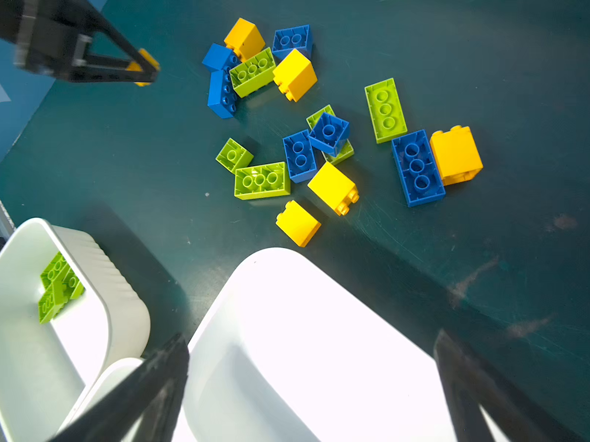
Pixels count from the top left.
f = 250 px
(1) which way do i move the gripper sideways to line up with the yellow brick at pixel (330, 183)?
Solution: right
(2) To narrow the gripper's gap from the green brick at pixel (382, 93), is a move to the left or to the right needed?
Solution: right
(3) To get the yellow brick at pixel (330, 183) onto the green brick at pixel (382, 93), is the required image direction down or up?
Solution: up
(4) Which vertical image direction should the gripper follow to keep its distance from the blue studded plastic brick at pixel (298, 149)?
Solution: down
